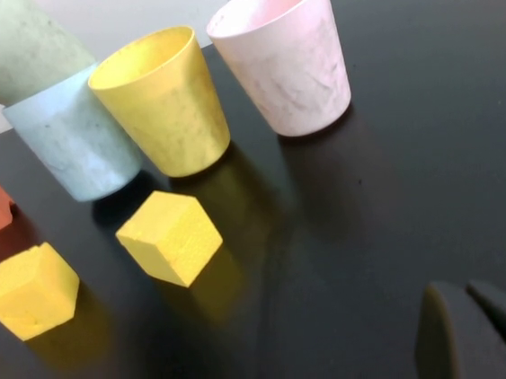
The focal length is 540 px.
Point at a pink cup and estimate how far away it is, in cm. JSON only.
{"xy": [274, 33], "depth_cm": 27.2}
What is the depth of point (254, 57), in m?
0.283
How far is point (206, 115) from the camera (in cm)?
32.3
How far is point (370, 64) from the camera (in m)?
0.350
